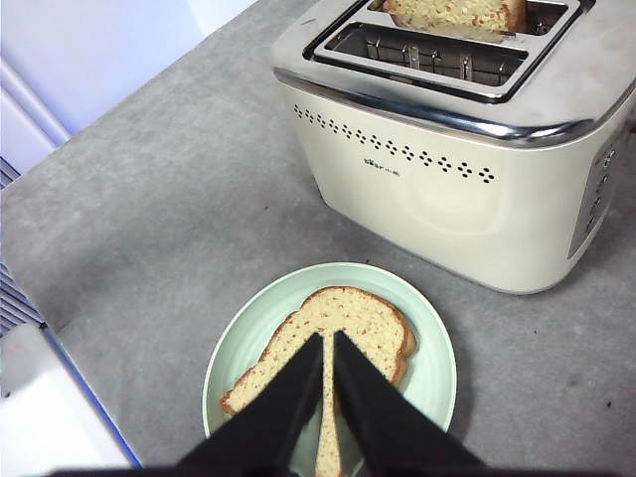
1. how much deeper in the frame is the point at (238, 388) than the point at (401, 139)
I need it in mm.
approximately 76 mm
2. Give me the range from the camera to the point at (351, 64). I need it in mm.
approximately 311 mm
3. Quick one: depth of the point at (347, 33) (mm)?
approximately 343 mm
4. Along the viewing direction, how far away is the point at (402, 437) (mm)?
approximately 72 mm
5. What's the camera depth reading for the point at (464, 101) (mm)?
approximately 255 mm
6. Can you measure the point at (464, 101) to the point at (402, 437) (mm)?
approximately 223 mm
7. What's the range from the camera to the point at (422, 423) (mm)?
approximately 76 mm
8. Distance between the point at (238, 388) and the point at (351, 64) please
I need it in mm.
approximately 264 mm
